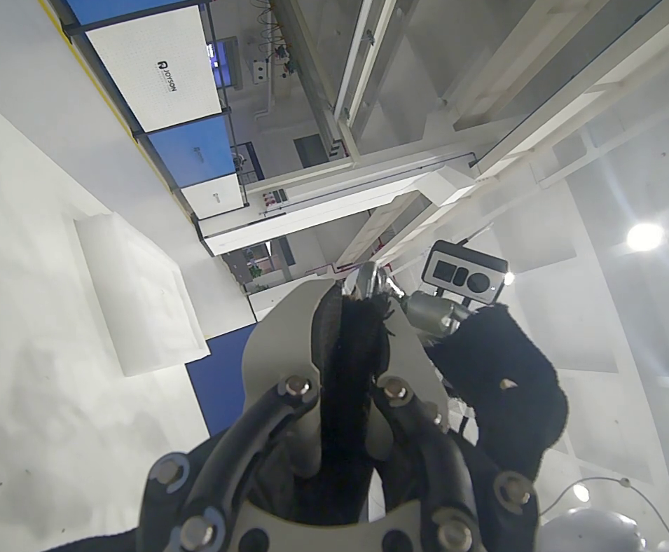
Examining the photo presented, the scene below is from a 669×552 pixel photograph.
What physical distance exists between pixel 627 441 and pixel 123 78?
271.05 inches

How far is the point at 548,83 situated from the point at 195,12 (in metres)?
3.949

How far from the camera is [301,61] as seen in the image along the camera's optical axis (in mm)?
5795

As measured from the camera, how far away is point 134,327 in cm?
39.0

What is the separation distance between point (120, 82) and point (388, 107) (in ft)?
14.063

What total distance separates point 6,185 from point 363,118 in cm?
666.7

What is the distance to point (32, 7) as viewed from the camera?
2.179 metres

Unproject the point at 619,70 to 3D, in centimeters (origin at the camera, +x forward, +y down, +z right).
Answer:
(312.0, -192.7, 265.9)

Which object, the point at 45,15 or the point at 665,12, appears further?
the point at 665,12

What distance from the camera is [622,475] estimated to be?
3.863 meters

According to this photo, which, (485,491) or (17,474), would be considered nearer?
(485,491)

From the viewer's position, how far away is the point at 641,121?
3.274m

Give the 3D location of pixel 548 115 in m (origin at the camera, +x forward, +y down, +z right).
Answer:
(3.722, -1.746, 2.319)

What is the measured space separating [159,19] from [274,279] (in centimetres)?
506.2

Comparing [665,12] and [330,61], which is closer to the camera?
[665,12]

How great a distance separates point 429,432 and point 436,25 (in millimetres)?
6063

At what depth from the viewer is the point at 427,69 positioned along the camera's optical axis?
5.197 meters

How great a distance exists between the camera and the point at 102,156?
2657 millimetres

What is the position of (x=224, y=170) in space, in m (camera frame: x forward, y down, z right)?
(4.674, -1.438, -1.506)

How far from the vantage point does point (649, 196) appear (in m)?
3.315

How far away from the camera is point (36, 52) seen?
2048 mm

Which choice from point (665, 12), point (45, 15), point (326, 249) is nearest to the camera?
point (45, 15)

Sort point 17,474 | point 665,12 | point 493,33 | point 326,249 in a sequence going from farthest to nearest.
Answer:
point 326,249 > point 493,33 > point 665,12 > point 17,474
